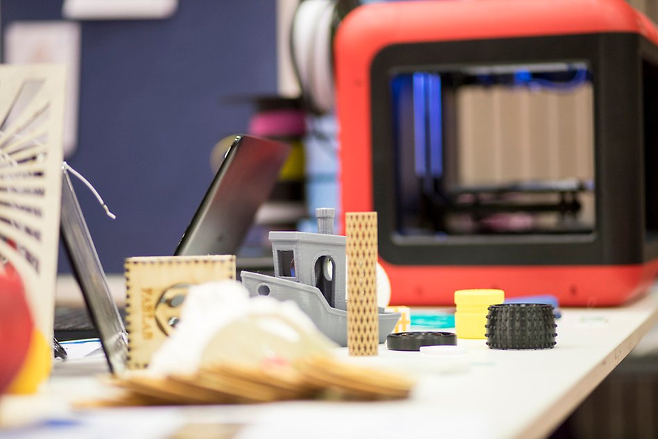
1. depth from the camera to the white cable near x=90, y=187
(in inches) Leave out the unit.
45.8
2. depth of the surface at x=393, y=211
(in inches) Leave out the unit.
63.6
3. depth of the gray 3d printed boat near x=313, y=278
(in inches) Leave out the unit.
46.2
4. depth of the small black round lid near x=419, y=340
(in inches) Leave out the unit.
45.4
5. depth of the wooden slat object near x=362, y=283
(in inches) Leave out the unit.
43.4
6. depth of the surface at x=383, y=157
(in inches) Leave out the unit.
63.9
